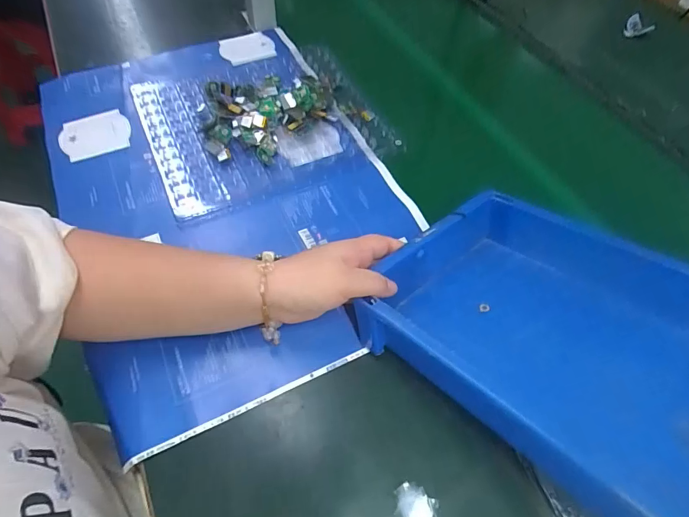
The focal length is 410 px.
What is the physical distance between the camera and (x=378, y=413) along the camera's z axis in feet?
1.170

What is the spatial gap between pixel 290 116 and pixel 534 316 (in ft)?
1.228

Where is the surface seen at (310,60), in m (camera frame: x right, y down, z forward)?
(-0.053, -0.306, 0.636)

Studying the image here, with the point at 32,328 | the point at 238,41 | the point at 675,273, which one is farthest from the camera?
the point at 238,41

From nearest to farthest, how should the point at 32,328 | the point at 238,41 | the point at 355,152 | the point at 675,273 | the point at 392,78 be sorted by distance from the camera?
the point at 32,328 → the point at 675,273 → the point at 355,152 → the point at 238,41 → the point at 392,78

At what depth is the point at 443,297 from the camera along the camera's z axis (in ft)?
1.319

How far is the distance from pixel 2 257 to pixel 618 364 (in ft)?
1.477

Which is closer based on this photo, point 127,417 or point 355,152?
point 127,417

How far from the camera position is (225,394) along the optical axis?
0.359 meters

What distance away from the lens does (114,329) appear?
13.65 inches

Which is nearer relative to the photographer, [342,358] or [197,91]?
[342,358]

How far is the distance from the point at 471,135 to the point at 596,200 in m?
0.516

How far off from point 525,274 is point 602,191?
97.5 centimetres

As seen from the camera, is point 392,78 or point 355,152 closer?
point 355,152

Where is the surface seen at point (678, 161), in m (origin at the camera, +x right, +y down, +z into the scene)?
(0.847, -0.247, 1.044)

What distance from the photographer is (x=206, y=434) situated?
0.343 metres

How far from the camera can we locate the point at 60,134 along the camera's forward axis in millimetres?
527

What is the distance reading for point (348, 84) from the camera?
0.593 metres

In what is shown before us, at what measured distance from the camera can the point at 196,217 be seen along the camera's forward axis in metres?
0.452

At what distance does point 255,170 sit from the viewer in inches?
19.53

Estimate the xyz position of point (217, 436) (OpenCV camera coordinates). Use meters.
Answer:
(-0.107, 0.149, 0.344)

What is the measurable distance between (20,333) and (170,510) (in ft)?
0.603
